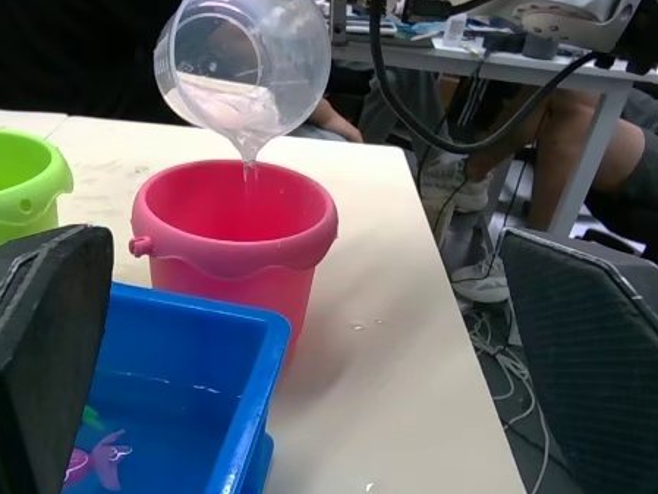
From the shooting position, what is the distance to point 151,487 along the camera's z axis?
245mm

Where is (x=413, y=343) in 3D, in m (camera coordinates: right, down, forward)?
(0.055, 0.064, 0.388)

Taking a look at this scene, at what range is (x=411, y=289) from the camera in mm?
445

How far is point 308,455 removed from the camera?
291 millimetres

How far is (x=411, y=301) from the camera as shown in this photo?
1.415 ft

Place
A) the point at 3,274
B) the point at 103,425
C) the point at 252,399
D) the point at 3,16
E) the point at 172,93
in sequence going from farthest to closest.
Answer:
1. the point at 3,16
2. the point at 172,93
3. the point at 103,425
4. the point at 252,399
5. the point at 3,274

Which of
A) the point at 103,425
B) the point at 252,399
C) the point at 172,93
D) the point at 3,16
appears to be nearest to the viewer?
the point at 252,399

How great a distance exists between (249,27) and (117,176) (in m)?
0.27

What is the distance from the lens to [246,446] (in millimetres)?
196

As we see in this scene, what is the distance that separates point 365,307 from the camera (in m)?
0.42

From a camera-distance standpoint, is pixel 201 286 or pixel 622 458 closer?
pixel 622 458

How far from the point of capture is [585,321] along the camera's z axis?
0.08m

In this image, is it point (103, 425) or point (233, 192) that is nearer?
point (103, 425)

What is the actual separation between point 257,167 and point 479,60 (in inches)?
35.47

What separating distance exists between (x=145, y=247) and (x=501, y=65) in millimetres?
1017

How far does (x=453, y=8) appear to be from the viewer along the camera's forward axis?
1.196 feet

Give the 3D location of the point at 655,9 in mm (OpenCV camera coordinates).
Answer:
(183, -133, 348)

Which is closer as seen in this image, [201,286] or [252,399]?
[252,399]

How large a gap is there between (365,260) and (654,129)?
1.29m

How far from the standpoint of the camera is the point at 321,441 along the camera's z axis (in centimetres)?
30.0

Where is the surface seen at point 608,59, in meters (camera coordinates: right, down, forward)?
(0.183, -0.123, 0.403)

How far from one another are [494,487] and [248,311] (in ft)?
0.51

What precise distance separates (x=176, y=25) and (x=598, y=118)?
113.1 centimetres
